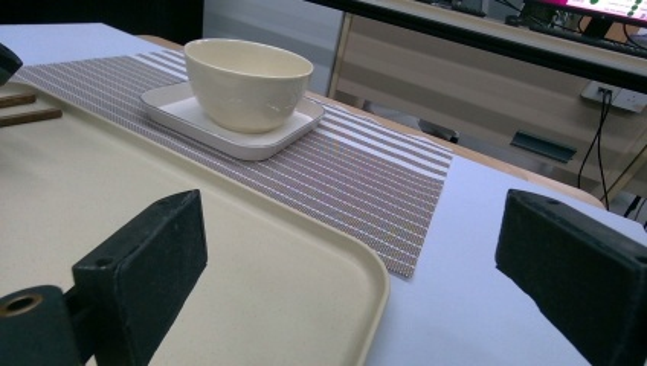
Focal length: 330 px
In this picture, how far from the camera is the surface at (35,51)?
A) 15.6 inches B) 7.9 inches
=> A
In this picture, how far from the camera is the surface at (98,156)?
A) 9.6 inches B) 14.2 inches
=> A
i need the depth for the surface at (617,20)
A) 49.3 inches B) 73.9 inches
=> A
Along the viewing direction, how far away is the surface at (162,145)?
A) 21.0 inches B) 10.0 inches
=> B
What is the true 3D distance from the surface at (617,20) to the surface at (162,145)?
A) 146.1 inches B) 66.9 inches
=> B
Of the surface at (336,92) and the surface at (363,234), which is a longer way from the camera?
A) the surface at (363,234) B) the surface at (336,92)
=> B
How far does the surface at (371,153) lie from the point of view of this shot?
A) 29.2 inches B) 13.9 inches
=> B
